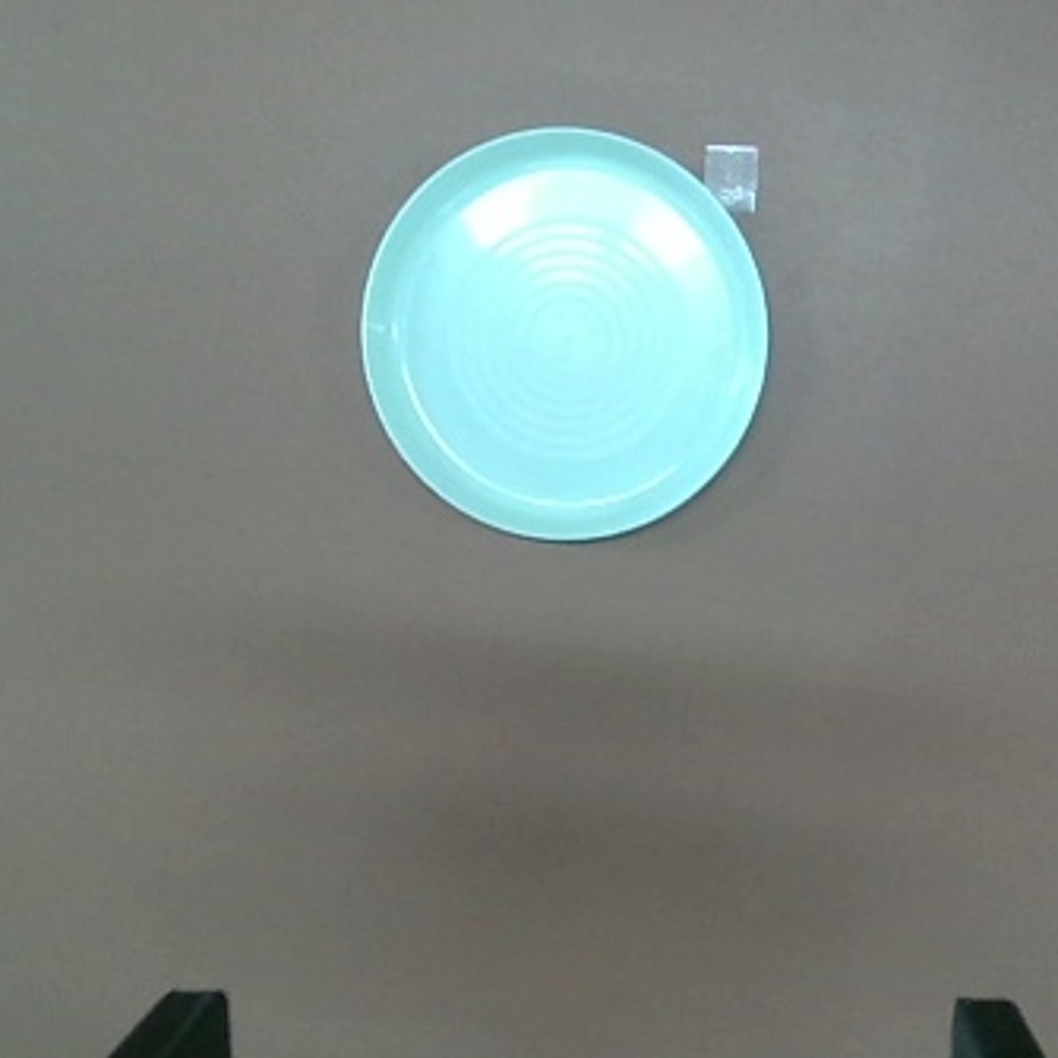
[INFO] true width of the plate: 183 mm
